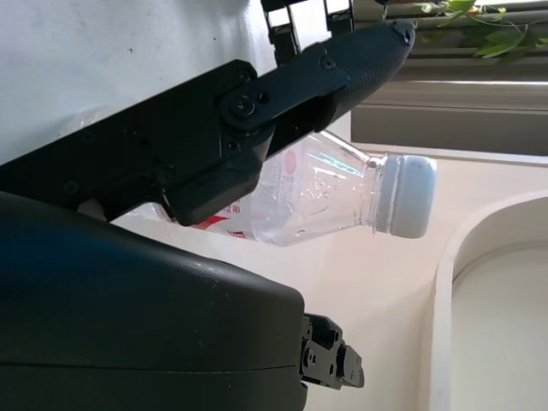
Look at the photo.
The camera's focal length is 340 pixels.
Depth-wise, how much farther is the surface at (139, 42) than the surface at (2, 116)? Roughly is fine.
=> 5 cm
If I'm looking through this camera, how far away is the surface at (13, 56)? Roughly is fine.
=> 14 cm
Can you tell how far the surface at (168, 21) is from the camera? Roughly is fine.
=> 20 cm
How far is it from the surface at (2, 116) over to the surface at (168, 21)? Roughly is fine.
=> 11 cm
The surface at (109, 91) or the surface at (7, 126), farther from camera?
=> the surface at (109, 91)
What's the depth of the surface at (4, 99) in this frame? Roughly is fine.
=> 14 cm
